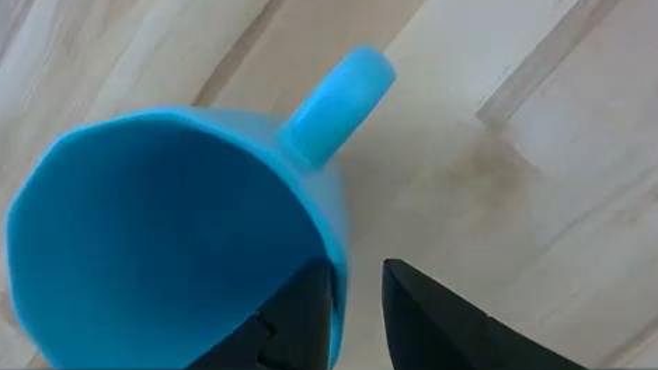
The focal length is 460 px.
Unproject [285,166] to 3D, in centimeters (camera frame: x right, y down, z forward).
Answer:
(-1.0, -0.4, 10.4)

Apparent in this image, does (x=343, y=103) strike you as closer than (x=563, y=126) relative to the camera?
Yes

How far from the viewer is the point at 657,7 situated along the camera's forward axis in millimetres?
177

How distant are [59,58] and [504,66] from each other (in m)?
0.20

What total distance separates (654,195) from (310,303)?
0.18 metres

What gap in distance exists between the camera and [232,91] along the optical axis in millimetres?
202

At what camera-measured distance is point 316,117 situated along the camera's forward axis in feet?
0.38

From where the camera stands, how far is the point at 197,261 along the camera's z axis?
187mm

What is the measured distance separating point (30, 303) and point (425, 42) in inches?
6.56

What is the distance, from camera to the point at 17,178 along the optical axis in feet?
0.73

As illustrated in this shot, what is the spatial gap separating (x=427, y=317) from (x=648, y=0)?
0.571ft

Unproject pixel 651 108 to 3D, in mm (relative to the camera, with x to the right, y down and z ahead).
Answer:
(128, -30, 184)

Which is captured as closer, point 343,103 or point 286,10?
point 343,103

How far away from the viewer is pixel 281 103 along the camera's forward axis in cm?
20.1

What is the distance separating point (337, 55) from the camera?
0.636 ft

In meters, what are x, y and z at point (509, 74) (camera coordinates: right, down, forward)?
(0.073, -0.045, 0.188)

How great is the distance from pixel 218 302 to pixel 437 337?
5.17 inches

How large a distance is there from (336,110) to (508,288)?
0.14 meters

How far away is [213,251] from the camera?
0.638 ft

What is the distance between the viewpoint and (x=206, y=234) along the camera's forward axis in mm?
194

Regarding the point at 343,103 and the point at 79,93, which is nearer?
the point at 343,103
